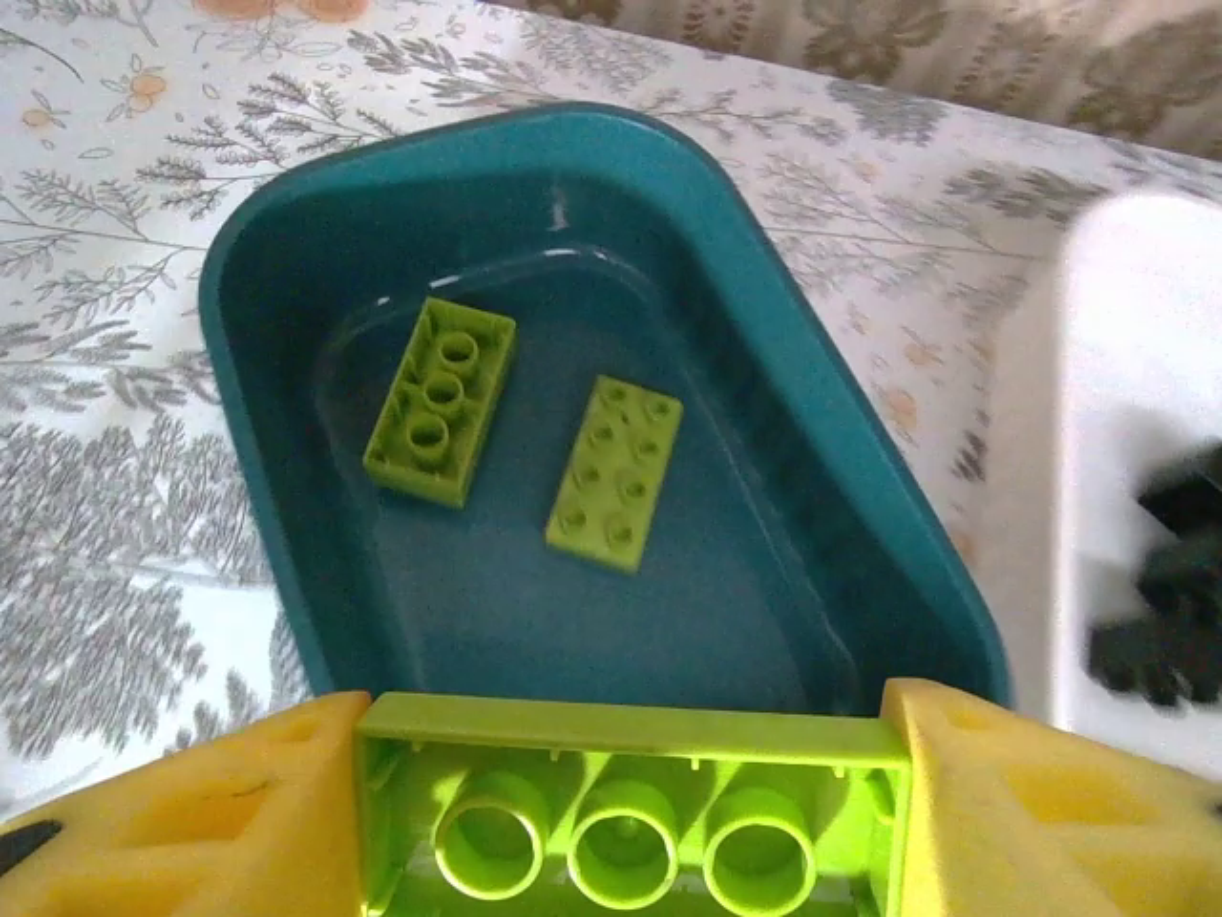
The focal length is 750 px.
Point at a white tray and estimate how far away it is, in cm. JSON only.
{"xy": [1110, 354], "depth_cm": 31.4}
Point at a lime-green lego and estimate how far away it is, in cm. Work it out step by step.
Position in the image: (430, 430)
Edges: (410, 493), (470, 307)
Apparent size = √((470 − 410)² + (493 − 307)²) = 195 px
True size ≈ 6.6 cm
Depth = focal length × true size ÷ apparent size = 750 × 6.6 ÷ 195 = 25.4 cm
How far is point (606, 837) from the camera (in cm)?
8.4
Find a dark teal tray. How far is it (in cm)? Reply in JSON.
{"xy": [799, 581], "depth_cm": 25.5}
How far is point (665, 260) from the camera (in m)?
0.277
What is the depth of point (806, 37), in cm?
36.0
